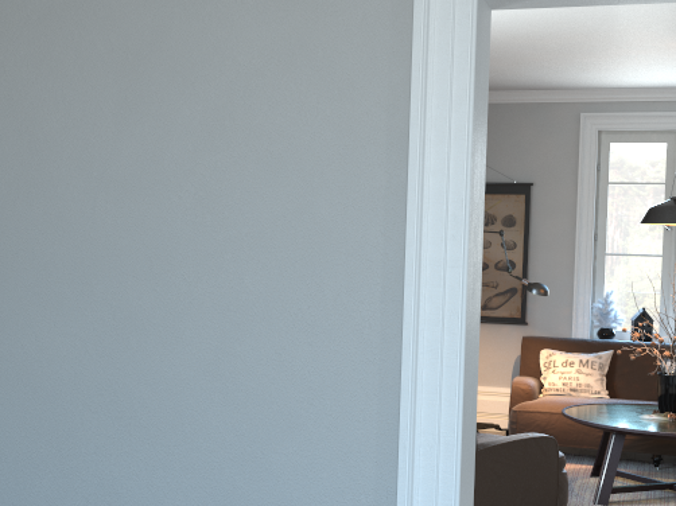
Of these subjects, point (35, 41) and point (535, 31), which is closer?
point (35, 41)

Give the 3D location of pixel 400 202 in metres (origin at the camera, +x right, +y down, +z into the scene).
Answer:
(0.14, -0.11, 2.70)

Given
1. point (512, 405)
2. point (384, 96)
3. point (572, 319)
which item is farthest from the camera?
point (572, 319)

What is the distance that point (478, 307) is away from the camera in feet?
9.30

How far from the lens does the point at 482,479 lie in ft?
19.6

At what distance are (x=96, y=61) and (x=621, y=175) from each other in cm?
733

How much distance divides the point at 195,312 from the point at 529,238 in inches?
284

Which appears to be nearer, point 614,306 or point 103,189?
point 103,189

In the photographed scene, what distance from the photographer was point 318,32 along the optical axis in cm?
274

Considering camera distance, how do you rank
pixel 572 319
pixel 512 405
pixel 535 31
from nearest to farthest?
pixel 535 31 → pixel 512 405 → pixel 572 319

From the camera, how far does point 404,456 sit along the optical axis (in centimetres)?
266

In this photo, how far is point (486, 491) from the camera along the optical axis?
6005 mm

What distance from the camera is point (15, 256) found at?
2.94m

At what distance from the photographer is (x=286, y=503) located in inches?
109

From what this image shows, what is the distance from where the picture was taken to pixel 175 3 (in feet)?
9.29

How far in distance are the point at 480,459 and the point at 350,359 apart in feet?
11.2

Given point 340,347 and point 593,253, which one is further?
point 593,253

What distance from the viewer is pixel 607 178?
9688mm

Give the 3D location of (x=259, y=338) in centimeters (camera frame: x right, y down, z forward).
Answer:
(-18, 20, 278)

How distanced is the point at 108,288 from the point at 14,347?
30cm

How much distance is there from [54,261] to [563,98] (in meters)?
7.33

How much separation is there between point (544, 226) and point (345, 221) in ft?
23.7

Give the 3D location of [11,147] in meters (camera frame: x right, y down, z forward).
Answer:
(-0.82, -0.27, 2.94)
